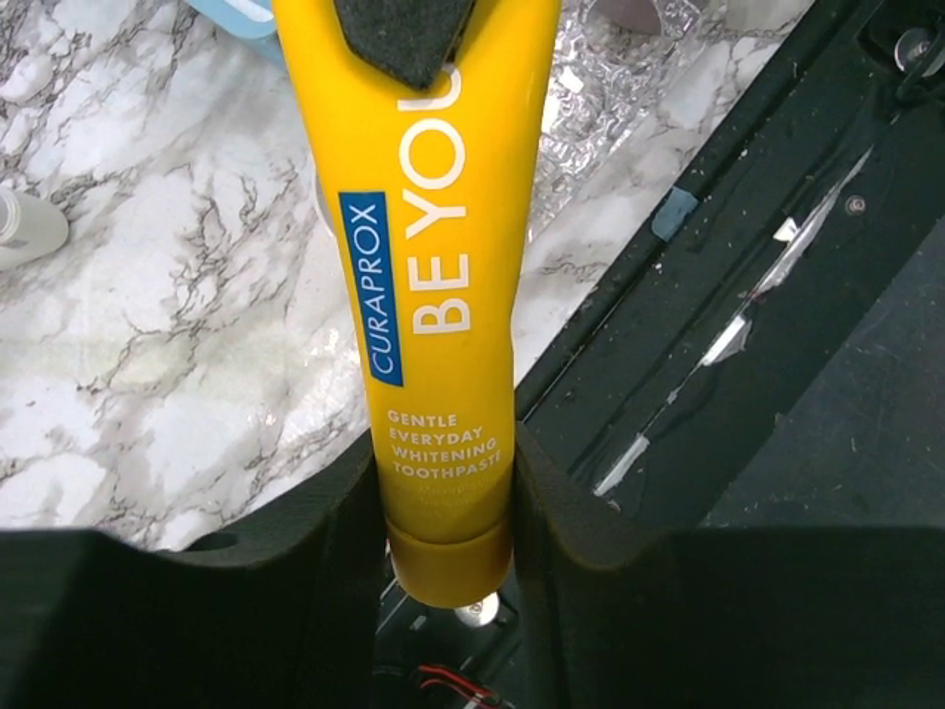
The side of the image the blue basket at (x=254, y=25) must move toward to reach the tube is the right.
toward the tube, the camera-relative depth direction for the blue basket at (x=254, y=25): closer
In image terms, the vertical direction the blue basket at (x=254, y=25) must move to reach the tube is down.
